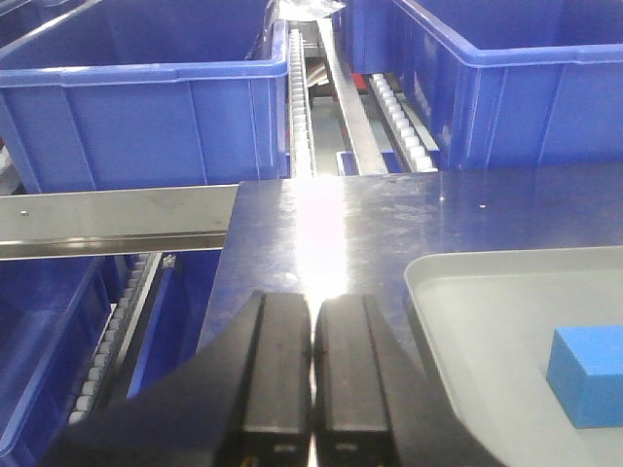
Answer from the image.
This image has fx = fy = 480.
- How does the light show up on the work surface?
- A bright white glare reflects off the middle of the surface.
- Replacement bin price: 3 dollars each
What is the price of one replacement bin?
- 3 dollars
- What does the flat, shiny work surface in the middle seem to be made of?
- It seems to be made of metal.
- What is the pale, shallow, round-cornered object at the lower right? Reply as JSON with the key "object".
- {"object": "tray"}
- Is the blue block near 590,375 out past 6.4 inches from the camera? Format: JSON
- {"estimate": true}
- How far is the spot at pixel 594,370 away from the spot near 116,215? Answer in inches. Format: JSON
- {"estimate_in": 21.7}
